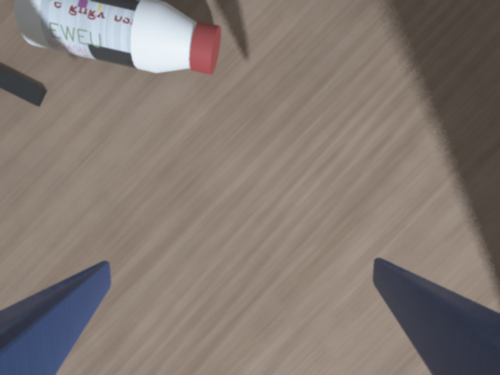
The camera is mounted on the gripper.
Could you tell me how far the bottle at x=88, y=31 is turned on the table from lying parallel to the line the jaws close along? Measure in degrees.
13 deg
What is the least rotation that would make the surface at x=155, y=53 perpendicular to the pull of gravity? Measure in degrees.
47 deg
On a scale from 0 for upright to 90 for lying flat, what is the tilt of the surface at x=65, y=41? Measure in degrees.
34 deg
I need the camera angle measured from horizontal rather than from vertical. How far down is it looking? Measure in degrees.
88 deg
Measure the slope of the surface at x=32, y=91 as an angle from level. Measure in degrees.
0 deg
